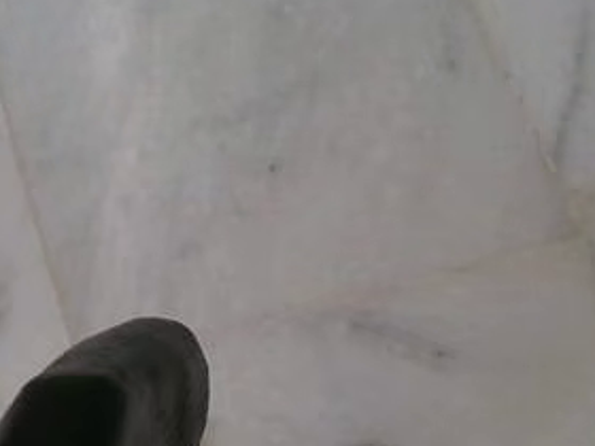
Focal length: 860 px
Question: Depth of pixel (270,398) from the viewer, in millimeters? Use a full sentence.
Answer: The camera sees pixel (270,398) at a depth of 663 millimeters.

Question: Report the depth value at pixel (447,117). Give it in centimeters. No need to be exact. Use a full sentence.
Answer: The camera is separated from pixel (447,117) by 67 centimeters.

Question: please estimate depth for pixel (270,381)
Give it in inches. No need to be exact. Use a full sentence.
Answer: In camera coordinates, pixel (270,381) has a depth of 26 inches.

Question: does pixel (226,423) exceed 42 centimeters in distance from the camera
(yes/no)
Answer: Yes.

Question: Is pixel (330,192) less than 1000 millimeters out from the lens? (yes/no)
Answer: Yes.

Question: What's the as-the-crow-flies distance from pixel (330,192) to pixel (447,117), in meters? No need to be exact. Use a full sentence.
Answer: The vector from pixel (330,192) to pixel (447,117) has a length of 0.10 meters.

